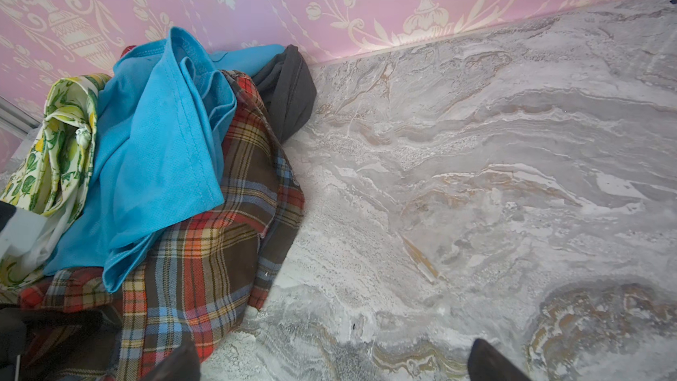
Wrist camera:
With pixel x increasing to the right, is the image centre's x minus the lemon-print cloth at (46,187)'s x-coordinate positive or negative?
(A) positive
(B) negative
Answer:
(A)
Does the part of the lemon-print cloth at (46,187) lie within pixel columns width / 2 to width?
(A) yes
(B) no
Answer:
(B)
